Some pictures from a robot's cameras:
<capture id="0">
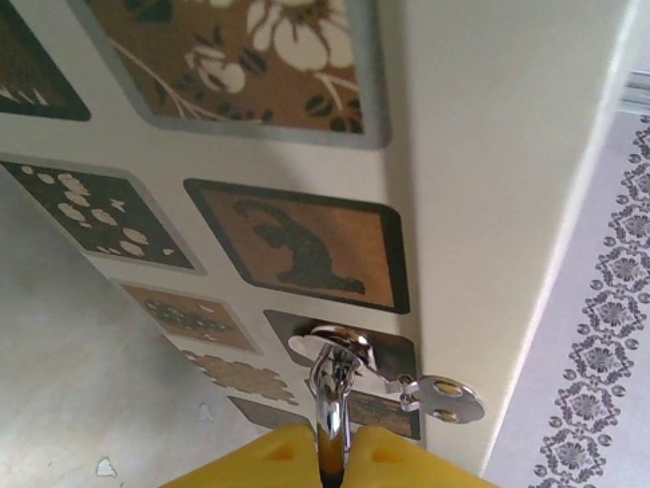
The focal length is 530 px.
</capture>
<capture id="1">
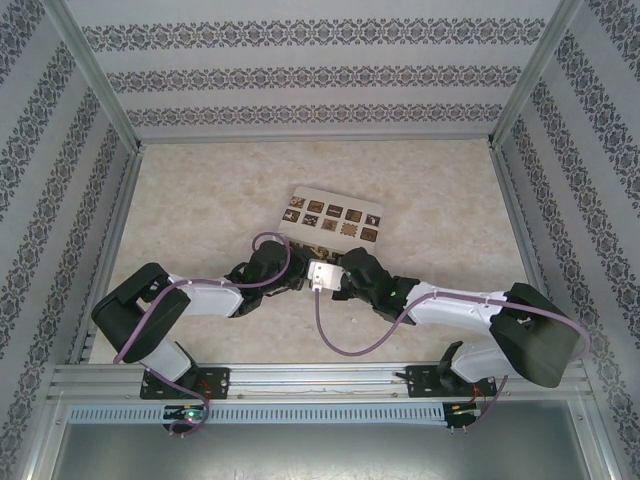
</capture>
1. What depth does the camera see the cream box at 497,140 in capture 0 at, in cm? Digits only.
5.1
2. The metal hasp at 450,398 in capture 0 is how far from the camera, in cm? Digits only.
10.6
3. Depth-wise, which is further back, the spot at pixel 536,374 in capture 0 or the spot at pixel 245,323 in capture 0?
spot at pixel 536,374 in capture 0
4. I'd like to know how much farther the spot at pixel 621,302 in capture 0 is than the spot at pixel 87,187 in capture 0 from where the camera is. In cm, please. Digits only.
55.4
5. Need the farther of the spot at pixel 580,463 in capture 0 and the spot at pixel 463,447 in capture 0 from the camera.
spot at pixel 580,463 in capture 0
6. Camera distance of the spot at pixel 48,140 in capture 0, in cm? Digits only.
8.1
